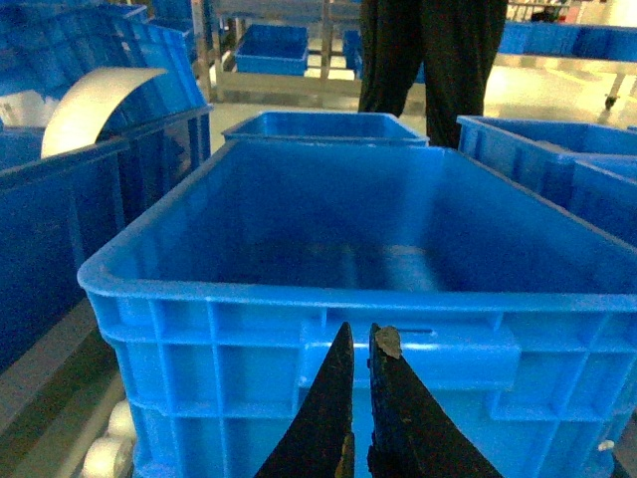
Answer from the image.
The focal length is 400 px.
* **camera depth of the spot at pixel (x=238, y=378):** 8 in
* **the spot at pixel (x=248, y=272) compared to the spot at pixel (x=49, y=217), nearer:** The spot at pixel (x=49, y=217)
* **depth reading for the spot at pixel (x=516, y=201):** 15 in
